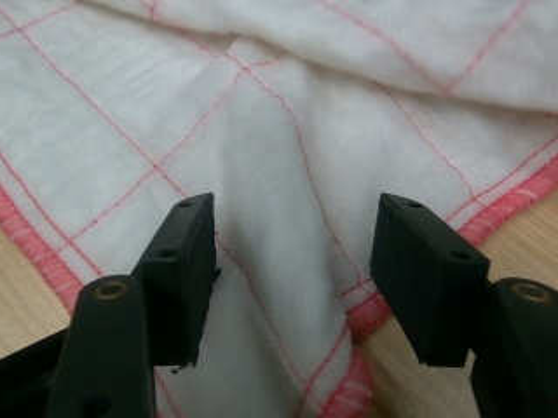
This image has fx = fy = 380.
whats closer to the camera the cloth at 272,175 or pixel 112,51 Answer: The cloth at 272,175
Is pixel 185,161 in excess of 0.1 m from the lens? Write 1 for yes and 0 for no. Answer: 1
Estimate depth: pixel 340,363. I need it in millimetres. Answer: Around 87 mm
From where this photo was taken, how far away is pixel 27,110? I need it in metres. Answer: Around 0.13 m
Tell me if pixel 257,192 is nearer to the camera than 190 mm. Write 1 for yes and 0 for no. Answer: 1
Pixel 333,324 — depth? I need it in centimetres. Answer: Around 9 cm
